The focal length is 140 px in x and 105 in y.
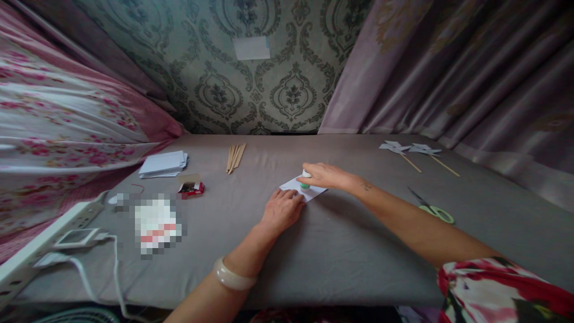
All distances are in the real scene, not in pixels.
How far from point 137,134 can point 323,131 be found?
0.768m

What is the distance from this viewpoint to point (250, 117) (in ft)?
2.552

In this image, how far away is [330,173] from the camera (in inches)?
11.19

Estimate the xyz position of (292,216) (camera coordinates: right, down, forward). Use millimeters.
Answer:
(20, 142, 299)

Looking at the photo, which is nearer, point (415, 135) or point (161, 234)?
point (161, 234)

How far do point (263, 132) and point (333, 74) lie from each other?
486 mm

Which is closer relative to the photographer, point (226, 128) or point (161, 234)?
point (161, 234)

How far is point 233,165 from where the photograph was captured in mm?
501

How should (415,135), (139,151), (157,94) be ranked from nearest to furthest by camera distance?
(139,151), (157,94), (415,135)

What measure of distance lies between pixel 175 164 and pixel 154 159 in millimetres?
101

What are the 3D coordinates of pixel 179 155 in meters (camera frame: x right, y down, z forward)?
(-0.371, -0.045, 0.521)

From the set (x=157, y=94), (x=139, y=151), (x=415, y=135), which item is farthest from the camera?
(x=415, y=135)

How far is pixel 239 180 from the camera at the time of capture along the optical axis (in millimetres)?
448

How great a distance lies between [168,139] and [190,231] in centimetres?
56.5

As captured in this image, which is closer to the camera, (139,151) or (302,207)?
(302,207)

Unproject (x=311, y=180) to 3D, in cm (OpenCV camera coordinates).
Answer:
(6.5, 4.7, 32.2)

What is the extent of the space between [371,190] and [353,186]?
0.028 metres

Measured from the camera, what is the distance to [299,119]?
790mm

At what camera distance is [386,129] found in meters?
0.749

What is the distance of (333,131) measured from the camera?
74.7 centimetres

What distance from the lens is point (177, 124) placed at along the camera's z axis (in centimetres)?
67.5

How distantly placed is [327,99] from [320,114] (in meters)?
0.098

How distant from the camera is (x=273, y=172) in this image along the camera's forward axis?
1.561 feet
